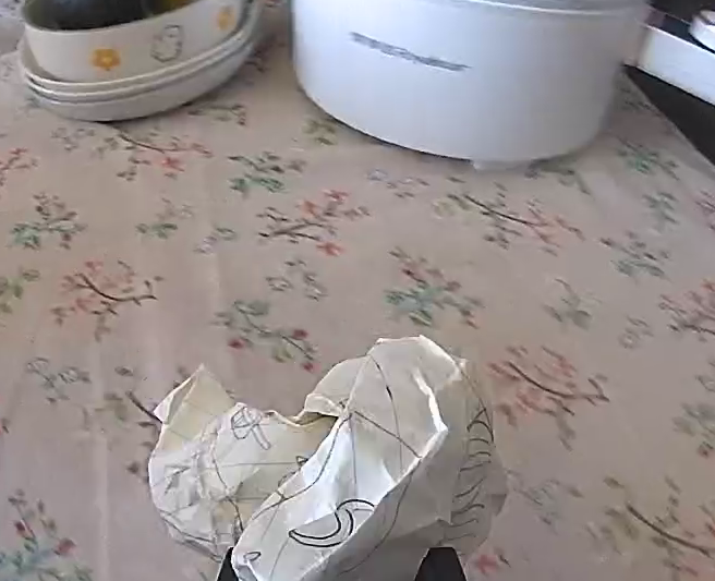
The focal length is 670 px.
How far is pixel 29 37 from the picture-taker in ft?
1.266

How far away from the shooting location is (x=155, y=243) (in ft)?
1.114

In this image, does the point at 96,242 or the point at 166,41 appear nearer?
the point at 96,242

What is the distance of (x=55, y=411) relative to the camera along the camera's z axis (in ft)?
0.881

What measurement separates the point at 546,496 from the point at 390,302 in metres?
0.118

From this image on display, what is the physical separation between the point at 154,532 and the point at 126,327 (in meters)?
0.106

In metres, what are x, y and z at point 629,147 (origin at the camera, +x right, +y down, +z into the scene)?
(0.188, -0.104, 0.436)

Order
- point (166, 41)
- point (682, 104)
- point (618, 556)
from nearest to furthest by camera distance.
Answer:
point (618, 556) → point (166, 41) → point (682, 104)

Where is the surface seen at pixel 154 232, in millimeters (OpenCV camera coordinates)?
(-107, -33, 345)

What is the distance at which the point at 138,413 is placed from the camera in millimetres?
271

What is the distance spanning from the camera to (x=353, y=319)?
311 mm

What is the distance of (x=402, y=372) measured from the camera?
12.1 centimetres

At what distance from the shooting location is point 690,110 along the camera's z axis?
0.638 metres

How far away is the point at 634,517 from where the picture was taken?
24.6 cm

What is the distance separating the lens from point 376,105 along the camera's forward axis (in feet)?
1.236

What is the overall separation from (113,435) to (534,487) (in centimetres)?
17.5

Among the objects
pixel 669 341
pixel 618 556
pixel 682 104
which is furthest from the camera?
pixel 682 104

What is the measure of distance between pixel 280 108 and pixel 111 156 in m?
0.114

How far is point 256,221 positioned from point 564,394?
7.09 inches

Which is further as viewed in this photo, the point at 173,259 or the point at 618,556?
the point at 173,259

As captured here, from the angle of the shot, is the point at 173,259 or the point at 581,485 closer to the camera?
the point at 581,485

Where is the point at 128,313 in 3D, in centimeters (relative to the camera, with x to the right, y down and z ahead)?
(-11.0, 0.9, 30.9)

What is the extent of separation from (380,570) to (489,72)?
29.5cm
